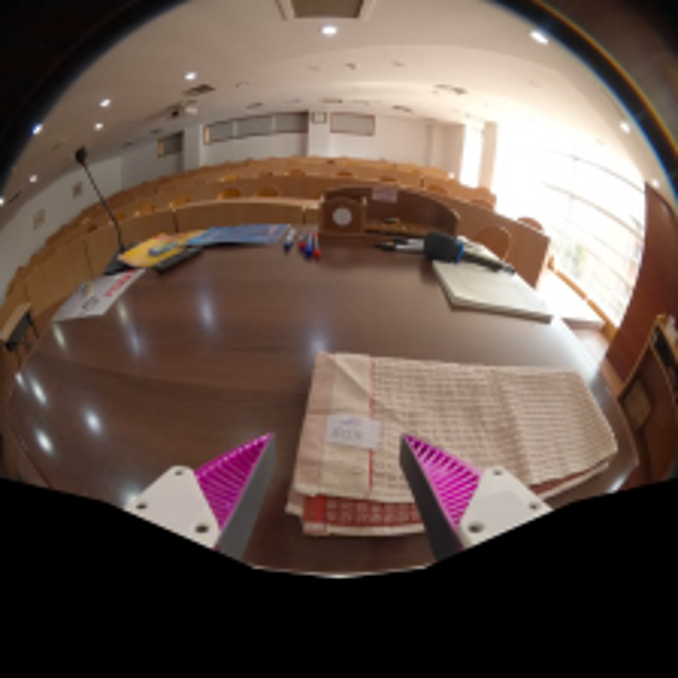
Pixel (x=319, y=361) appears at a camera distance of twenty-eight centimetres.
The camera depth at pixel (x=470, y=428) is twenty-three centimetres.
From the look of it, pixel (x=440, y=164) is five hundred forty-nine centimetres from the camera.
